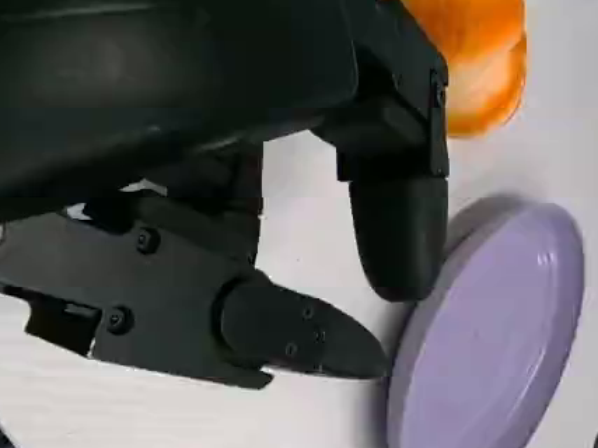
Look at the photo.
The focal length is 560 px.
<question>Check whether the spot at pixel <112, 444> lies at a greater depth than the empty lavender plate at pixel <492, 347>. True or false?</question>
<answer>False.</answer>
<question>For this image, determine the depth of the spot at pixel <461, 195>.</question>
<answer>It's 27.8 cm away.</answer>
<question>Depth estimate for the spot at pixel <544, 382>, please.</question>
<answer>Around 35.9 cm.</answer>
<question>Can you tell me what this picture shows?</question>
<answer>A black robotic gripper hovers over a white surface beside a purple plate and an orange object that is partly out of view.</answer>
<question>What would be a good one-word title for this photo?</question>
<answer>Gripper</answer>
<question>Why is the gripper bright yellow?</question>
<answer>It's black, not yellow.</answer>
